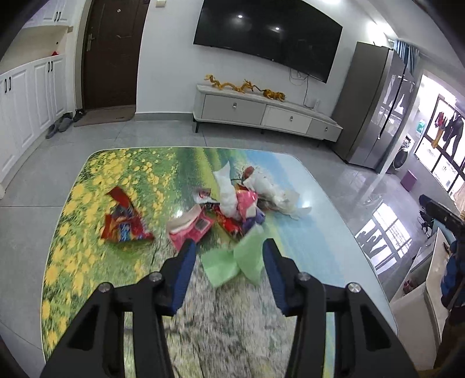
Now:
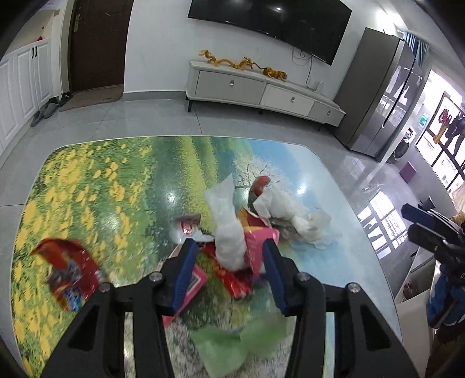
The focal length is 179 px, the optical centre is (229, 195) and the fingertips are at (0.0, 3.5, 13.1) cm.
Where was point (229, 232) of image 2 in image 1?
[226, 190]
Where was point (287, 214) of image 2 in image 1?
[267, 192]
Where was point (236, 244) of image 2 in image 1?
[231, 197]
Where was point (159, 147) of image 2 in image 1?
[180, 154]
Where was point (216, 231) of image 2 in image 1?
[220, 191]
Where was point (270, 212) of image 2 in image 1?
[254, 188]
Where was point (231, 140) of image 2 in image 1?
[232, 150]
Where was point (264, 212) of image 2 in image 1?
[249, 186]
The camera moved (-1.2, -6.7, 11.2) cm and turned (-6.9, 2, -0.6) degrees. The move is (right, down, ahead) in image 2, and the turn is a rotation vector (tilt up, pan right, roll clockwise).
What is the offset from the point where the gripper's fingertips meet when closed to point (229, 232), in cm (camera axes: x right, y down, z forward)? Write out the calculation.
Same point in image 1: (226, 190)
Lens distortion: small
With the camera's turn undone = (226, 190) rotated by (6.9, -2, 0.6) degrees = (220, 168)
Disparity in y = 168 - 232 = -64 px
Pixels from centre = 168 - 195 = -27 px
Depth = (focal length × move down - pixels from centre × move ahead) / disparity = (179 × (-6.7) - (-27) × 11.2) / (-64) = (-1199.3 - (-302.4)) / (-64) = -896.9 / (-64) = 14.0 cm
Right of the camera = (x - centre x) × depth / focal length = (229 - 229) × 14.0 / 179 = 0.0 cm
Down from the camera = (y - centre y) × depth / focal length = (232 - 195) × 14.0 / 179 = 2.9 cm
From the fingertips = (right, down, depth) - fingertips = (0.0, 2.9, 14.0) - (0.0, 3.5, 13.1) = (0.0, -0.6, 0.9) cm
Between the fingers? maybe
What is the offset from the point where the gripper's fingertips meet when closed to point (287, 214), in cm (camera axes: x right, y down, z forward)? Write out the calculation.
Same point in image 1: (267, 192)
Lens distortion: small
With the camera's turn undone = (267, 192) rotated by (6.9, -2, 0.6) degrees = (261, 171)
Disparity in y = 171 - 214 = -43 px
Pixels from centre = 171 - 195 = -24 px
Depth = (focal length × move down - pixels from centre × move ahead) / disparity = (179 × (-6.7) - (-24) × 11.2) / (-43) = (-1199.3 - (-268.8)) / (-43) = -930.5 / (-43) = 21.6 cm
Right of the camera ≈ 7.3 cm
Down from the camera ≈ 2.4 cm
From the fingertips = (right, down, depth) - fingertips = (7.3, 2.4, 21.6) - (0.0, 3.5, 13.1) = (7.3, -1.1, 8.5) cm
Between the fingers? no
